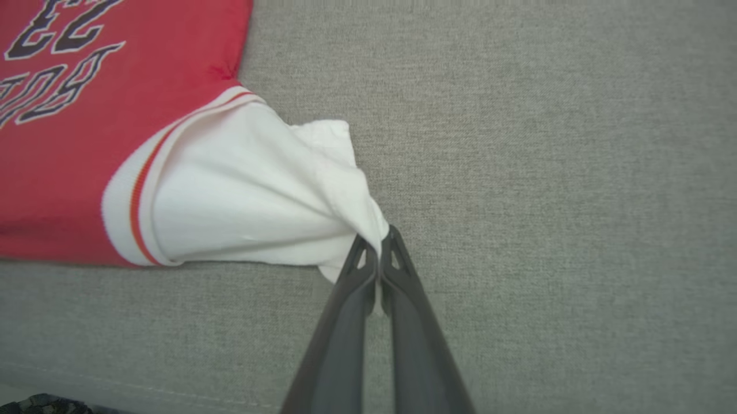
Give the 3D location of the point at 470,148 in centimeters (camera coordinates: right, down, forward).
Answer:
(5.0, -2.8, 13.5)

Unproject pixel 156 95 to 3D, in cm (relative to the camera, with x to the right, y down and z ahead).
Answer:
(-10.9, -5.8, 14.2)

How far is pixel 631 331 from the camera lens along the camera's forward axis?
4.46 inches

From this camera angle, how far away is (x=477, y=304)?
120 millimetres

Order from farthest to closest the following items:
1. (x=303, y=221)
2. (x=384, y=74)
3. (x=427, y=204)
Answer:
(x=384, y=74)
(x=427, y=204)
(x=303, y=221)

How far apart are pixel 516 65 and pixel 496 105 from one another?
0.091 feet

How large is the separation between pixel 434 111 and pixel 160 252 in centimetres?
14.4

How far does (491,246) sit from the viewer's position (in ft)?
0.405

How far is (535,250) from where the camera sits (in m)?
0.121

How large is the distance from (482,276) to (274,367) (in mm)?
100

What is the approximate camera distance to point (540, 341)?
4.55 inches

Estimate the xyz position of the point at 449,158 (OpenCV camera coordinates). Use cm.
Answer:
(4.0, -2.3, 13.5)

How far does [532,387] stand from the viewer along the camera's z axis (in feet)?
0.370

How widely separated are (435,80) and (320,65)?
6.4 centimetres

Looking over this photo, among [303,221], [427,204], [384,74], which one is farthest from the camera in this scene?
[384,74]

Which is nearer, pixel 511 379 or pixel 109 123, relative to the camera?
pixel 511 379

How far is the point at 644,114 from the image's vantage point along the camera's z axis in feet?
0.434

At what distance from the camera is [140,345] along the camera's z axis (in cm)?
13.3

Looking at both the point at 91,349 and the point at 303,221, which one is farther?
the point at 91,349

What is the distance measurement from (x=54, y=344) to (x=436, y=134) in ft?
0.740

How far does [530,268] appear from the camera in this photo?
120 mm

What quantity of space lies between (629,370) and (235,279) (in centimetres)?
17.5
